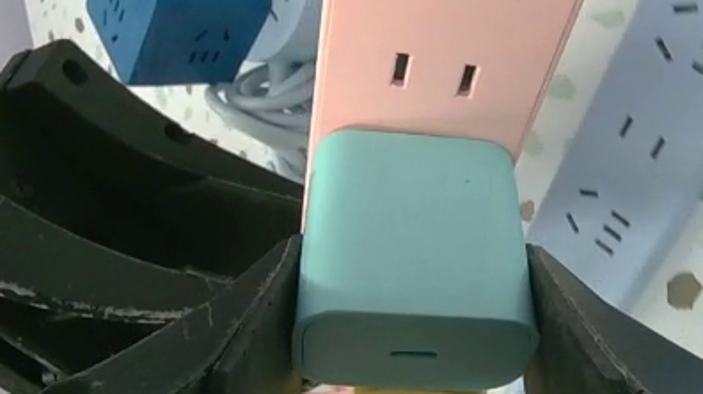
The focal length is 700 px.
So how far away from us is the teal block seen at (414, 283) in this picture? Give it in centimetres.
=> 11.8 cm
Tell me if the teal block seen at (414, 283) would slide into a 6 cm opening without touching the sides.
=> Yes
